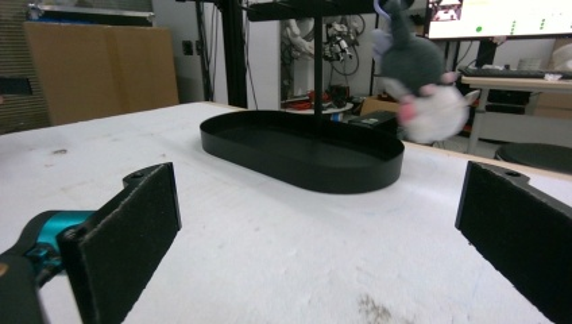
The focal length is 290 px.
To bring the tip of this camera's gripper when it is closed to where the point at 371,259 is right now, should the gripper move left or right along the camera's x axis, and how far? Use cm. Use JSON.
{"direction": "right", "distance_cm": 5.1}

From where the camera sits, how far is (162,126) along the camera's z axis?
0.539 metres

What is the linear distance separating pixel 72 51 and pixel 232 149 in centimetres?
176.2

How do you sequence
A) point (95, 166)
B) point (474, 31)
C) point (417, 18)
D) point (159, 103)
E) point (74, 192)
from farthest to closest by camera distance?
point (417, 18)
point (159, 103)
point (474, 31)
point (95, 166)
point (74, 192)

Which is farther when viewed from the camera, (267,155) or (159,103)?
(159,103)

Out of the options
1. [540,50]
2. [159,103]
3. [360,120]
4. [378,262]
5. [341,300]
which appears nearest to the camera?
[341,300]

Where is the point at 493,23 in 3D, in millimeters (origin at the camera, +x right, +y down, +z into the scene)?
(966, -643, 1356)

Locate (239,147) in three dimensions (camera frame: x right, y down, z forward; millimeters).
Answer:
(-55, -16, 350)

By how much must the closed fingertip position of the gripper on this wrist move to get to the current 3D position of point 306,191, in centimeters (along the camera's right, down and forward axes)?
(1.3, 2.4, 18.8)

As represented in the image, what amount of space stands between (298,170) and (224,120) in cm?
23.5

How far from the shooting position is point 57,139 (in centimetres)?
47.2

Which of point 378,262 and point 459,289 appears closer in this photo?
point 459,289

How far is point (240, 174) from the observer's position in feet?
1.112

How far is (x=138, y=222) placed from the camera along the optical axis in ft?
0.230

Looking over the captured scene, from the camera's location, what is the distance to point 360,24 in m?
3.252

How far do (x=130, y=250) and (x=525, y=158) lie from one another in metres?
1.109

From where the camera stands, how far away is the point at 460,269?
0.195 m

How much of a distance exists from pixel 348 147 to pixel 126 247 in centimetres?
37.3

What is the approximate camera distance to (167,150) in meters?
0.415

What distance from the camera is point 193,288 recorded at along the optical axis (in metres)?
0.183

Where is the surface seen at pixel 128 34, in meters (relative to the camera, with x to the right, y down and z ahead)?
(-0.944, -0.764, 1.750)

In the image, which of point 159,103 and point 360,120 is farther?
point 159,103

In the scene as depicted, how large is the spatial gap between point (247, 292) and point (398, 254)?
110 mm

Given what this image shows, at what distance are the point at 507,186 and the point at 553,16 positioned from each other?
1708 mm

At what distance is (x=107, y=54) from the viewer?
170.3cm

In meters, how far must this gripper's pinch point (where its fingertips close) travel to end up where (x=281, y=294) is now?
0.099

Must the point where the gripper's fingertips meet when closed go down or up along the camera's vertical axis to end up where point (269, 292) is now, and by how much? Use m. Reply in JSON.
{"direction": "down", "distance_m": 0.074}
